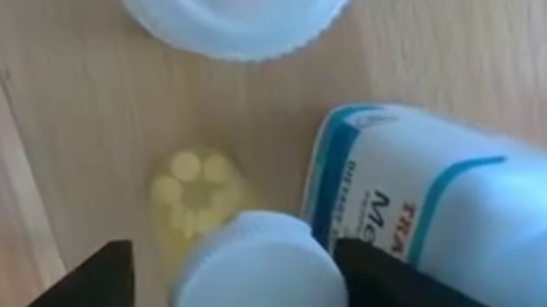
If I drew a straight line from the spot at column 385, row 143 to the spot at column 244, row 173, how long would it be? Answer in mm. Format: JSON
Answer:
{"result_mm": 39}
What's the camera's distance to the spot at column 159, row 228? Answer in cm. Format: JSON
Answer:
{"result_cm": 15.1}
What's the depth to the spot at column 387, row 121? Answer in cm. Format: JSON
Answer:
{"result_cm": 13.9}
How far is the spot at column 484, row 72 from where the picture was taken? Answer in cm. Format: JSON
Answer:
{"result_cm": 16.5}
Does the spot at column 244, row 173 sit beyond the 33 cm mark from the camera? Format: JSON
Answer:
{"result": false}
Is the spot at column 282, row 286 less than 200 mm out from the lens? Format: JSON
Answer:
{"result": true}
